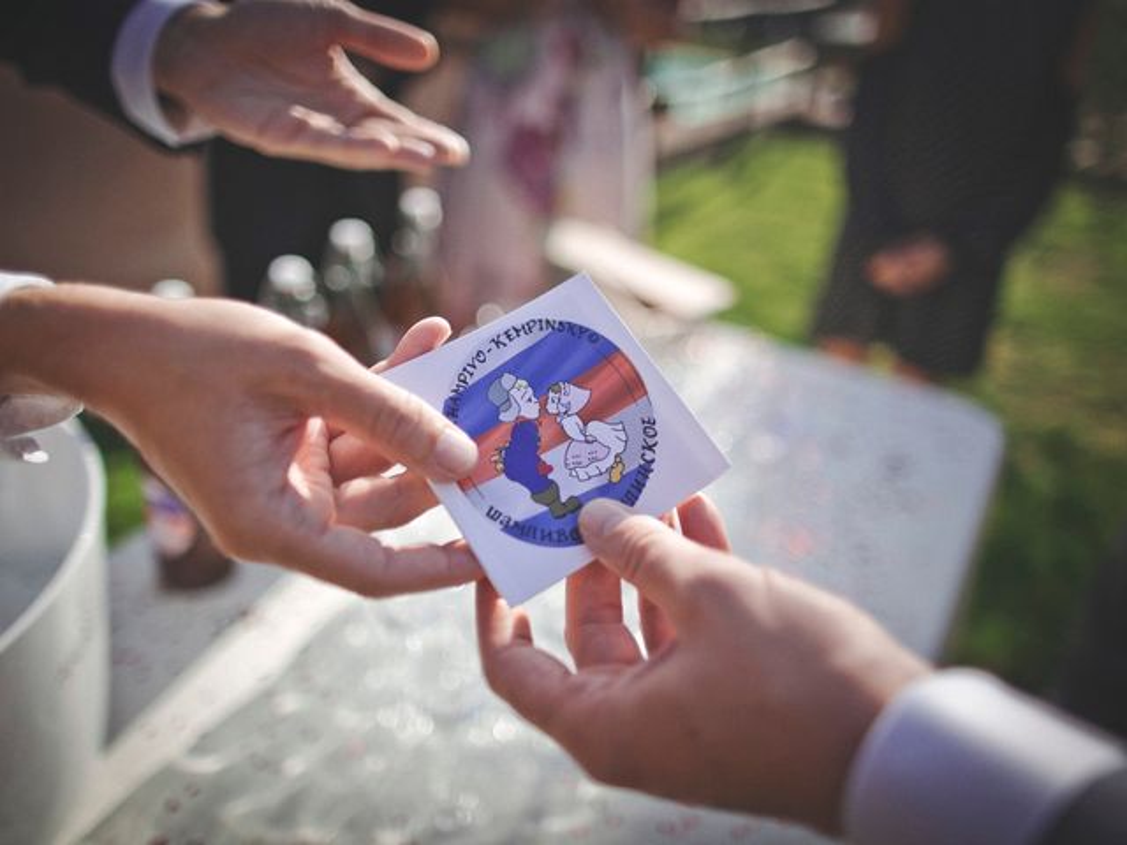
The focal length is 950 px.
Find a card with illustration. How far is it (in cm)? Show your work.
Location: (557, 432)
Endpoints: (546, 587), (564, 284)
Span in the image = sqrt((564 - 546)^2 + (587 - 284)^2) = 304 px
Real span ≈ 10.0 cm
Distance = focal length * real span / span in the image = 950 * 10.0 / 304 = 31.2 cm
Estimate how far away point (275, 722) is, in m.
0.361
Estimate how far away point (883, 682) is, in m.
0.241
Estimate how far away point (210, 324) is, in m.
0.277
